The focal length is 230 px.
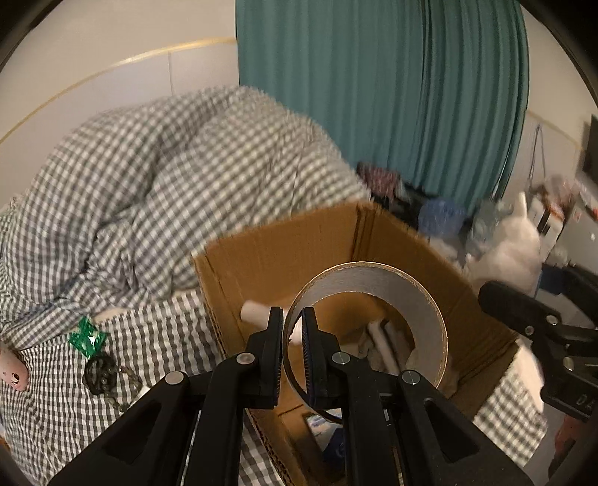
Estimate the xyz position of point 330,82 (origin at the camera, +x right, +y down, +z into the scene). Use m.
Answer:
(0.255, -1.090, 1.133)

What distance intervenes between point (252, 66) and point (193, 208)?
1087 millimetres

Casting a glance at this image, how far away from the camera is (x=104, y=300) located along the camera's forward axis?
32.7 centimetres

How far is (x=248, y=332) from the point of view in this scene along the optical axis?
31.6 cm

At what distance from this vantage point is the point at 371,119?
1.440 metres

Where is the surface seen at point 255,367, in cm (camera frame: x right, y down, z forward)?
(-1.3, 4.1, 7.8)

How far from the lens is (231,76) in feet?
2.788

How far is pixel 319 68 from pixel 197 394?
5.036ft

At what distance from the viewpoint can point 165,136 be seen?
297mm

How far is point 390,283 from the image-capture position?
0.391 feet

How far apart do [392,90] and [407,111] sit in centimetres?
27.1

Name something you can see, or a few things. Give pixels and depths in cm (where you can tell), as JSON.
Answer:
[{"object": "wide tape roll", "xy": [389, 284], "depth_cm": 12.1}, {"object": "green wrapper", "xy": [88, 337]}, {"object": "dark coiled chain", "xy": [101, 376]}, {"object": "heaped checked duvet", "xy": [179, 168], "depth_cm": 31.9}, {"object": "open cardboard box", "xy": [284, 247], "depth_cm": 28.9}, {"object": "pink bottle", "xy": [13, 370]}]

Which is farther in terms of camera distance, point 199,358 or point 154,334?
point 154,334

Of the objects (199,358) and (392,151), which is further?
(392,151)

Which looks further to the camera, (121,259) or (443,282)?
(121,259)

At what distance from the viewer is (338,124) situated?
1378 millimetres

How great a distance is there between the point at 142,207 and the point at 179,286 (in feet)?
0.470

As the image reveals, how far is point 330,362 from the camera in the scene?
0.245 feet
